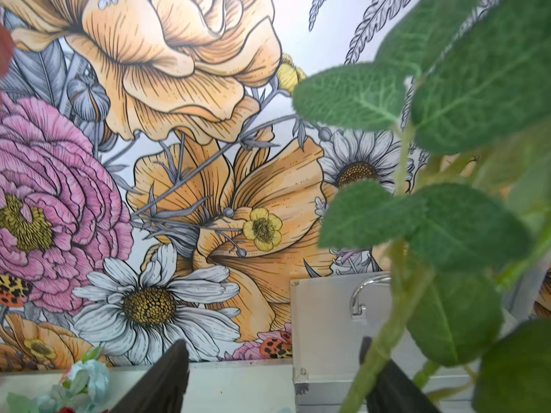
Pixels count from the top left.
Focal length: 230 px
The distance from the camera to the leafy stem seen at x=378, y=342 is 8.4 cm.
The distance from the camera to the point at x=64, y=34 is 26.9 cm.
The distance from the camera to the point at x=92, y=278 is 39.0 cm.
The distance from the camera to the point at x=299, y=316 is 29.9 cm.
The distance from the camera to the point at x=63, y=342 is 45.0 cm.
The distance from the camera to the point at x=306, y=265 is 36.3 cm.
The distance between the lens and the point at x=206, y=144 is 30.5 cm.
